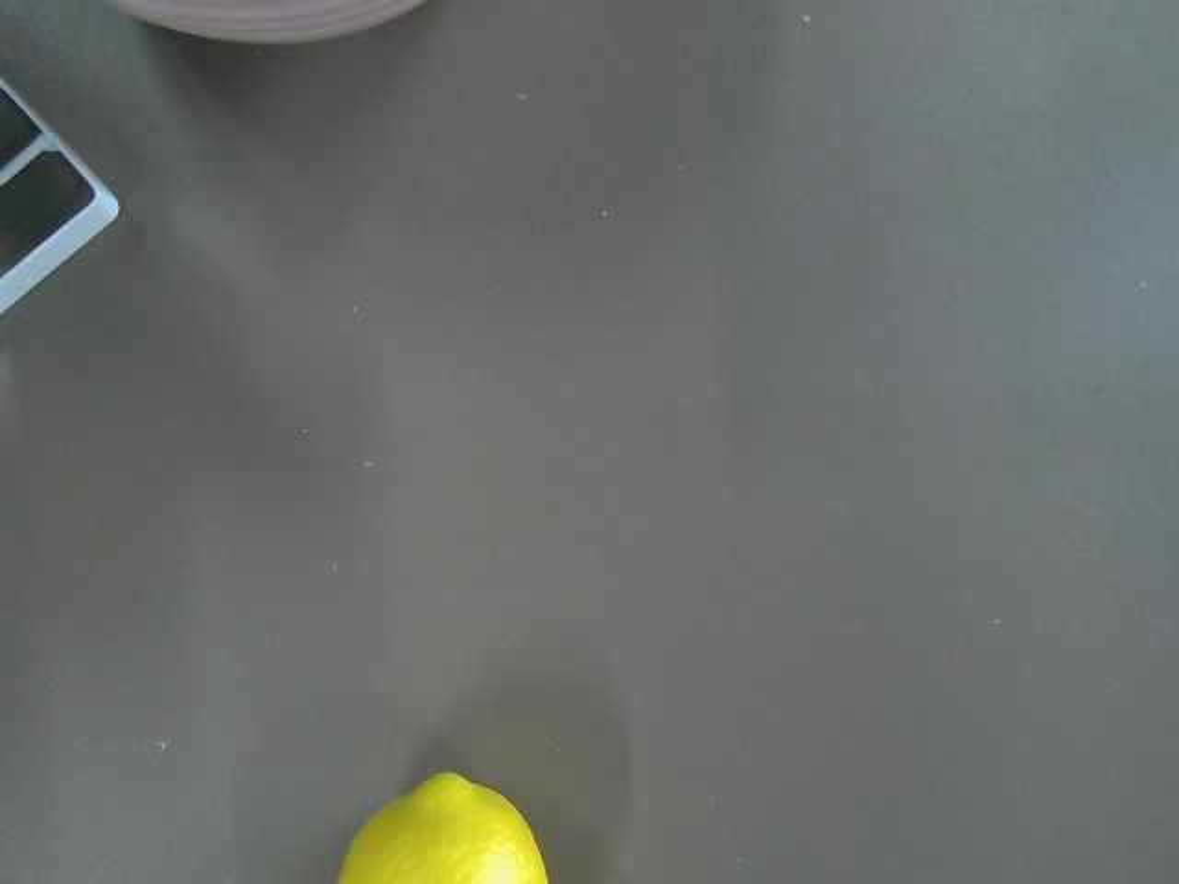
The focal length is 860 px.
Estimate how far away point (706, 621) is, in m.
0.296
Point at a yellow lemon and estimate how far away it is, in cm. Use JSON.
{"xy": [448, 833], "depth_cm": 24.2}
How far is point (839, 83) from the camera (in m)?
0.309
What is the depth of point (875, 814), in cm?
29.9
